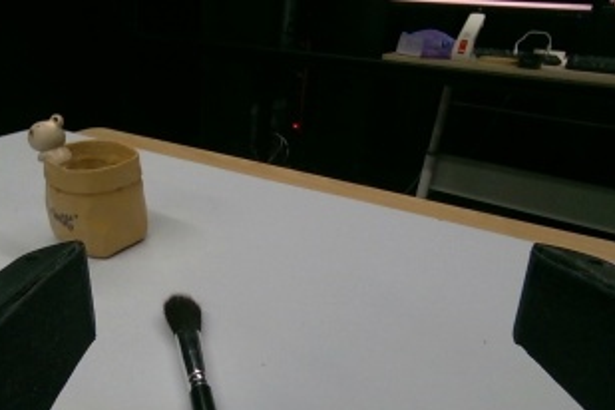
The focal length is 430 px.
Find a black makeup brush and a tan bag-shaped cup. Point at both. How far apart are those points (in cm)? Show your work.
Black makeup brush: pixel (198, 383), depth ≈ 22.5 cm
Tan bag-shaped cup: pixel (92, 198), depth ≈ 32.5 cm
Offset in the image plane ≈ 14.2 cm
Depth offset = 32.5 − 22.5 = 10.0 cm
Straight-line distance = √(offset in the image plane² + depth offset²) = √(14.2² + 10.0²) = 17.4 cm
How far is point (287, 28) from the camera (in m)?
1.920
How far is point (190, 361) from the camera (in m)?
0.239
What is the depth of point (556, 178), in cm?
147.3
